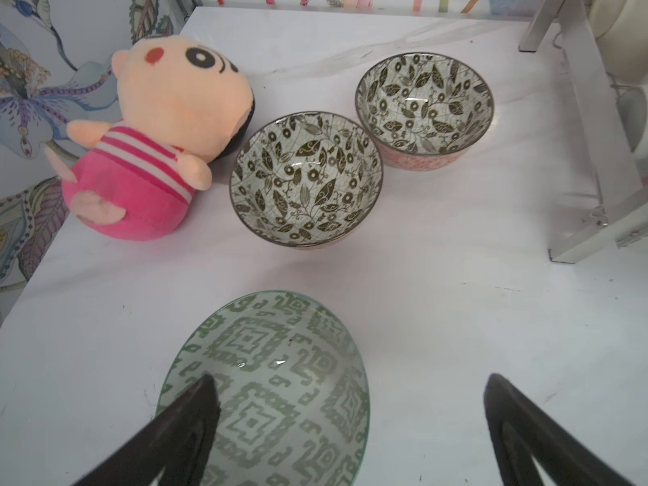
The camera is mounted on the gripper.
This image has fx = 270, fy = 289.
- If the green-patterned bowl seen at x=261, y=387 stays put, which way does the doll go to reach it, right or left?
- right
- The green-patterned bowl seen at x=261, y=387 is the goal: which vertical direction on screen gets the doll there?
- down
